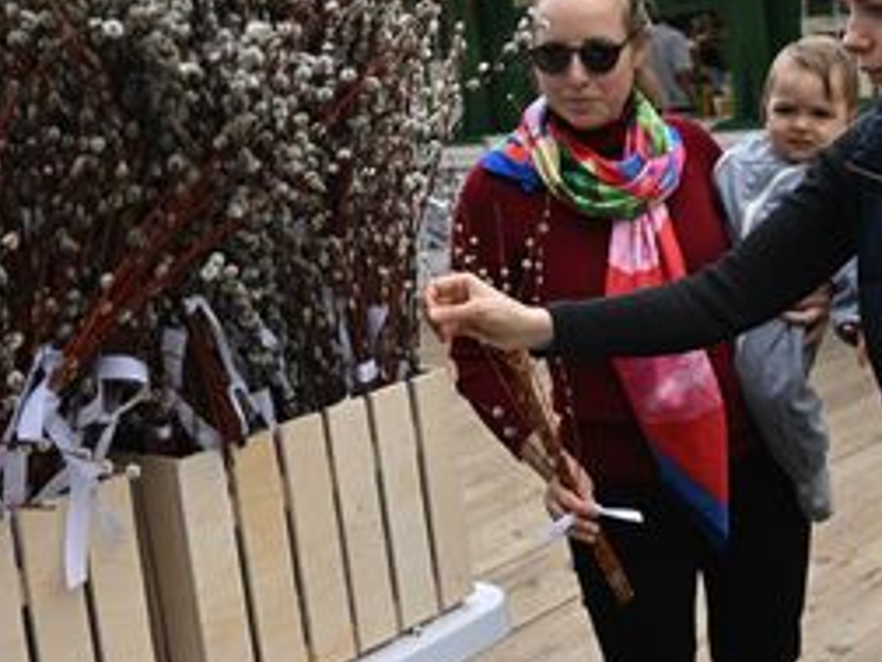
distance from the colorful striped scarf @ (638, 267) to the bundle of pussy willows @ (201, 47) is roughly 42.8 inches
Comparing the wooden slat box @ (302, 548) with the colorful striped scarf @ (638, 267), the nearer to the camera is the wooden slat box.
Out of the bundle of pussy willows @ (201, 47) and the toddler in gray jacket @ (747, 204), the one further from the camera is the toddler in gray jacket.
